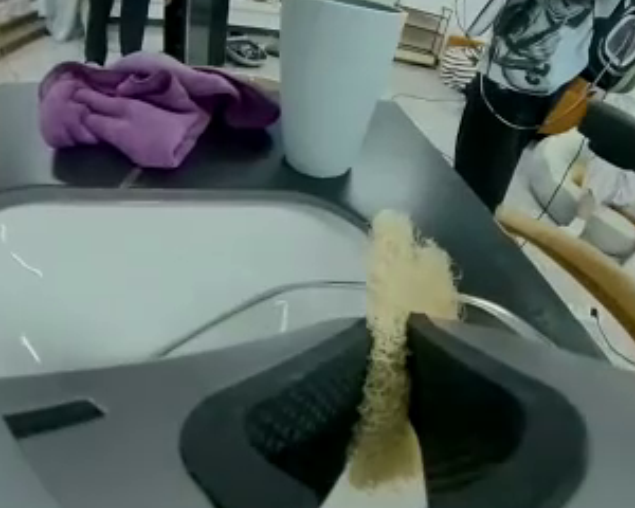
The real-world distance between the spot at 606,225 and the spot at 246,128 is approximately 174.4 centimetres.
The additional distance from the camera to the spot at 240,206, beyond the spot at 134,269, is 4.0 centimetres.
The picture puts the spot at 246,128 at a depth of 26.6 centimetres.
